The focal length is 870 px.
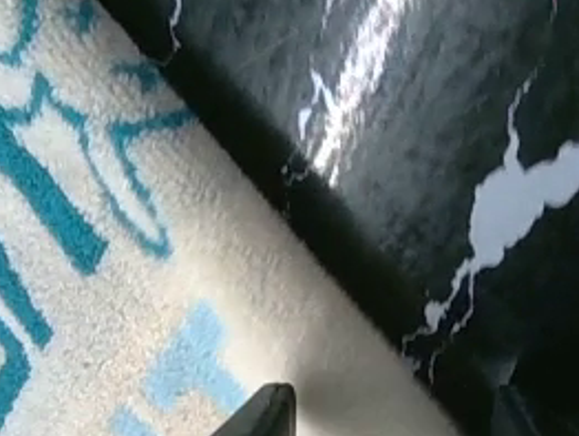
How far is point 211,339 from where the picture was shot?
17.3 centimetres

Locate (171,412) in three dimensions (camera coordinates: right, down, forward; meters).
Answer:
(-0.025, 0.041, 0.186)

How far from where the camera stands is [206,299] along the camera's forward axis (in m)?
0.170

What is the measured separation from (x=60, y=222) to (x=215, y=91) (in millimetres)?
46

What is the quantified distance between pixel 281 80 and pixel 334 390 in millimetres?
58

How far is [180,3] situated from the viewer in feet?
0.525

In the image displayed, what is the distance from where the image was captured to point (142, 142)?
16.7 cm

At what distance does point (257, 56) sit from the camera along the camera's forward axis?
6.08 inches

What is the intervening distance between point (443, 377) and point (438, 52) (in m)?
0.058

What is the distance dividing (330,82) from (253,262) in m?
0.037

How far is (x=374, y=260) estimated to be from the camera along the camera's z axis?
0.504ft

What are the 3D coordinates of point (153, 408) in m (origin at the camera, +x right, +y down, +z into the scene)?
(-0.029, 0.041, 0.188)

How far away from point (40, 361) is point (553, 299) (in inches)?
4.72

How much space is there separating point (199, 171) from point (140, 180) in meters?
0.013

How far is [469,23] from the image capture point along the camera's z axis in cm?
13.1

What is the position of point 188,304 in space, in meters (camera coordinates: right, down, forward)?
(-0.019, 0.017, 0.173)

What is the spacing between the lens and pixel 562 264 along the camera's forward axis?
13.4 centimetres

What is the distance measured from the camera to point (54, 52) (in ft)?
0.561
